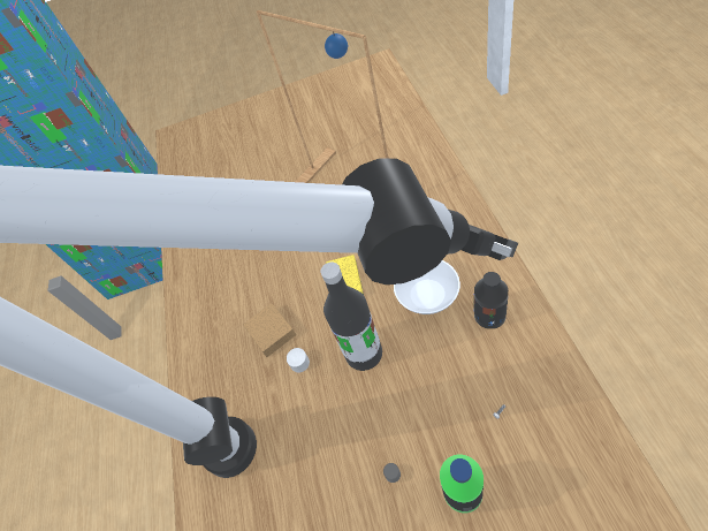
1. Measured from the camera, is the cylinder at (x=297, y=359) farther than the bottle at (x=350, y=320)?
yes
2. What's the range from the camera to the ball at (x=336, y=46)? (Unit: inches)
35.3
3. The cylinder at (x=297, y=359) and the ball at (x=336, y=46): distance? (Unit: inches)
23.3
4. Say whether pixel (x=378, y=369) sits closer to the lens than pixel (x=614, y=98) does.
yes
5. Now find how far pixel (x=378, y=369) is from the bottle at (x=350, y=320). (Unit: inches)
7.7
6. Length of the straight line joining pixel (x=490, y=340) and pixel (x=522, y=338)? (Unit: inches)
2.2
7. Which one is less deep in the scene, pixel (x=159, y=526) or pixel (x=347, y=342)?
pixel (x=347, y=342)
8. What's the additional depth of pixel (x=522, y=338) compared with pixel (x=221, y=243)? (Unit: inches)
22.6
